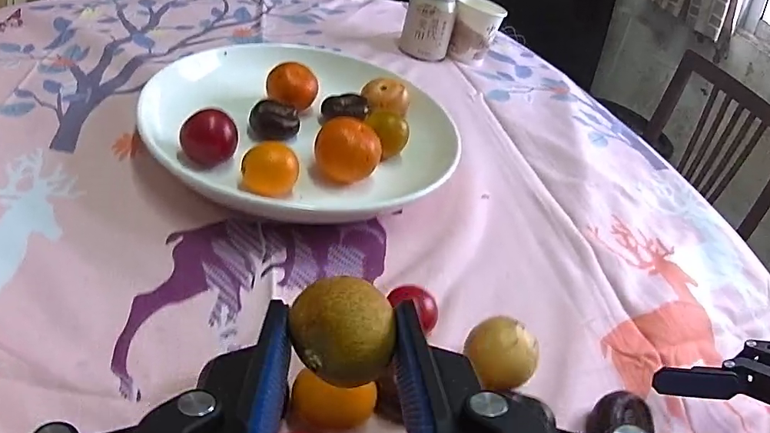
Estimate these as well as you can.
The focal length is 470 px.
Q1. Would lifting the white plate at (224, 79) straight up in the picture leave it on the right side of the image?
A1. no

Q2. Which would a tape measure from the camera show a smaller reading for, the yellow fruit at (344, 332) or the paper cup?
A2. the yellow fruit

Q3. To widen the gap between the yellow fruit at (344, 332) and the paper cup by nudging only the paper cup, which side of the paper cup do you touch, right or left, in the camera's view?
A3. left

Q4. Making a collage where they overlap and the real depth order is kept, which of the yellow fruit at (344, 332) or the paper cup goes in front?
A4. the yellow fruit

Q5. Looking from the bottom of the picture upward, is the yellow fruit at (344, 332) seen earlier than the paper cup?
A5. yes

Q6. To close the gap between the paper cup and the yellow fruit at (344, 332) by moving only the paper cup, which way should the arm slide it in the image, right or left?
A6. left

